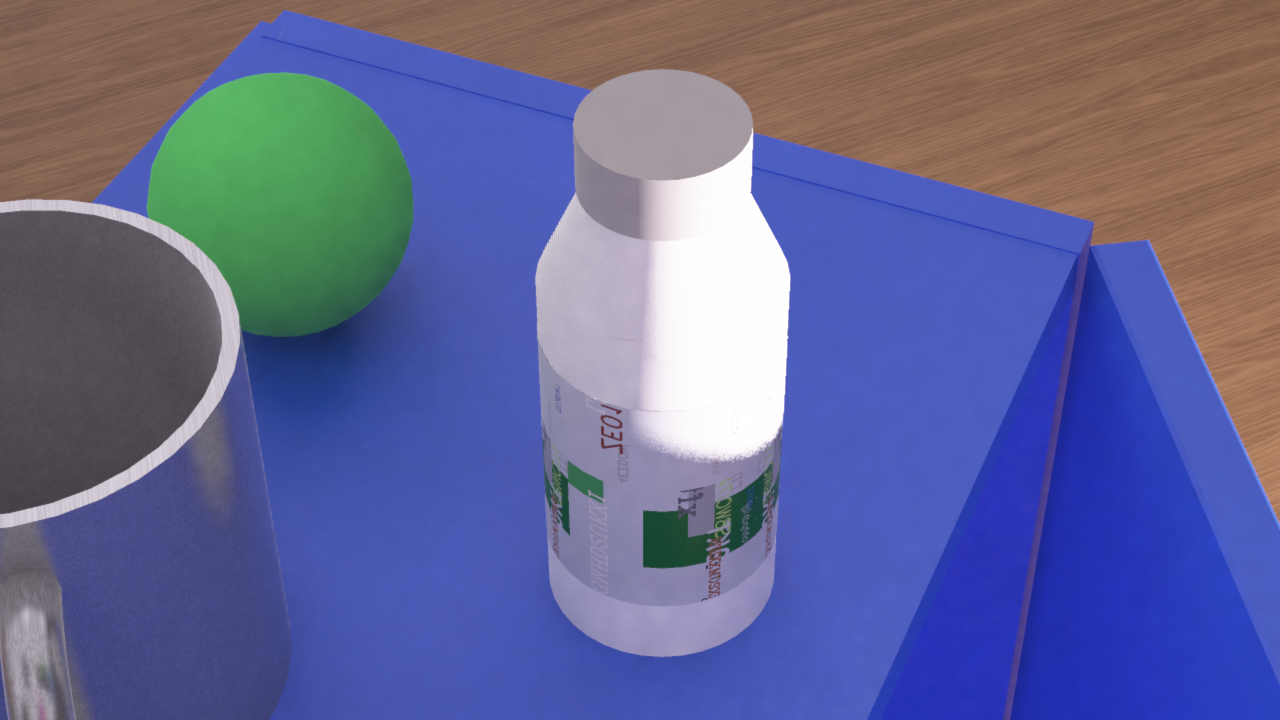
* **farther target (the ball located at (287,198), the bottle located at (662,370)):** ball
* **straight-line distance the bottle located at (662,370) to the spot at (757,129) (cm):** 112.1
* **the spot at (280,89) to the ball located at (287,198) straight line (cm):** 2.6
* **depth at the spot at (452,171) (cm):** 56.1
* **the spot at (280,89) distance from viewpoint (cm):** 49.2
* **nearer of the spot at (328,101) and the spot at (217,344):** spot at (217,344)
* **sensor-to-spot at (344,214) distance (cm):** 48.6
* **dist the spot at (344,214) to the spot at (328,101) (cm):** 2.6
